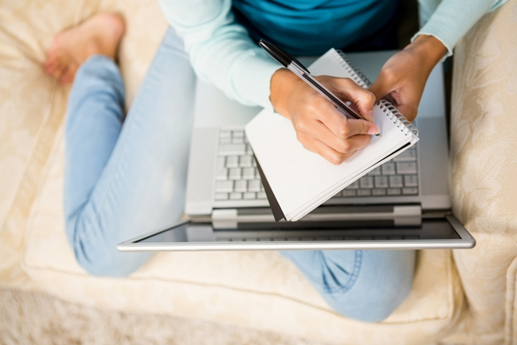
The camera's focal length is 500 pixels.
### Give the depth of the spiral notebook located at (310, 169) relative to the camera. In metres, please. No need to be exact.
It's about 0.53 metres away.

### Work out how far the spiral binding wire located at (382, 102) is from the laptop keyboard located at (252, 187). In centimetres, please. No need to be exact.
It's about 22 centimetres.

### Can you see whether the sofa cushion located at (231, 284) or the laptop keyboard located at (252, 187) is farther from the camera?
It would be the sofa cushion.

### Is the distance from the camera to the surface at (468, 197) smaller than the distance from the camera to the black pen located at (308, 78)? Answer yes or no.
No.

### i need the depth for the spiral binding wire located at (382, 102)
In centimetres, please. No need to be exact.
Estimated at 52 centimetres.

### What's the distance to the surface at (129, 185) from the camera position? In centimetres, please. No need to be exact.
The surface at (129, 185) sits about 80 centimetres away.

